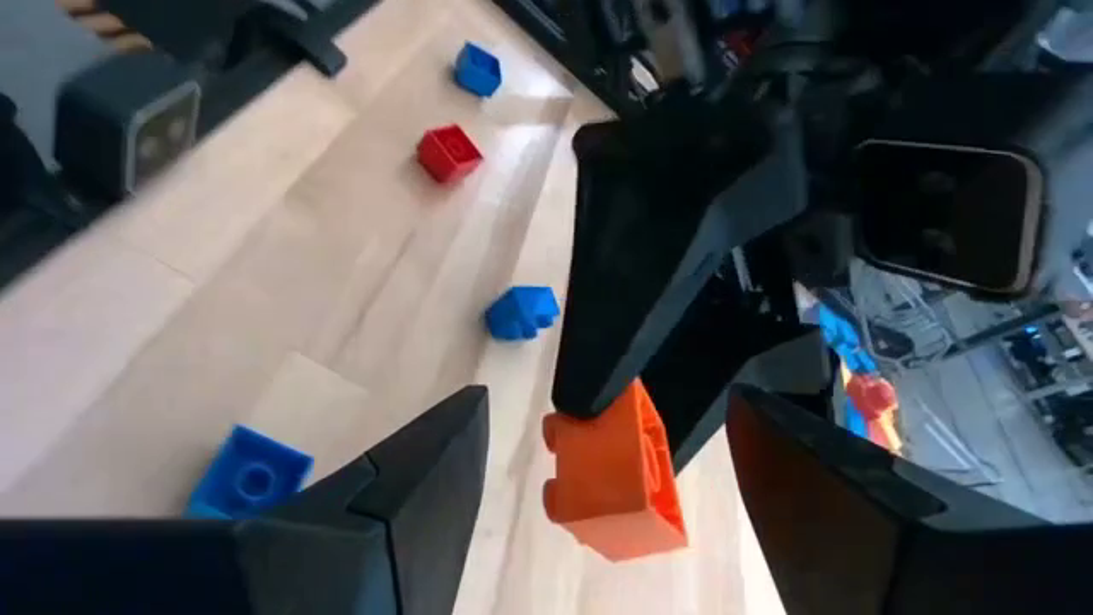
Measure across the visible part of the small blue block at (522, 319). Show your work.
Physical span ≈ 3.1 cm
Edge pixels: (522, 287), (522, 339)
Span in pixels = 339 - 287 = 52 px
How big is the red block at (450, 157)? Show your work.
Physical span ≈ 3.6 cm
Edge pixels: (429, 132), (465, 174)
Span in pixels = √((465 - 429)² + (174 - 132)²) = 55 px
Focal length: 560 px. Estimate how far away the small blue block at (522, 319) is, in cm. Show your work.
Depth = focal length × physical span / span in pixels = 560 × 3.1 / 52 = 33.4 cm
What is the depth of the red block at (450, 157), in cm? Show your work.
Depth = focal length × physical span / span in pixels = 560 × 3.6 / 55 = 36.7 cm
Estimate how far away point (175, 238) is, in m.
0.247
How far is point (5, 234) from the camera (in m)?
0.206
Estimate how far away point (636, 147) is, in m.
0.142
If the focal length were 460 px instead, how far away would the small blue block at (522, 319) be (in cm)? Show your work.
Depth = focal length × physical span / span in pixels = 460 × 3.1 / 52 = 27.4 cm
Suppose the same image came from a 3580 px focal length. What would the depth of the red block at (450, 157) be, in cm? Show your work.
Depth = focal length × physical span / span in pixels = 3580 × 3.6 / 55 = 234.3 cm
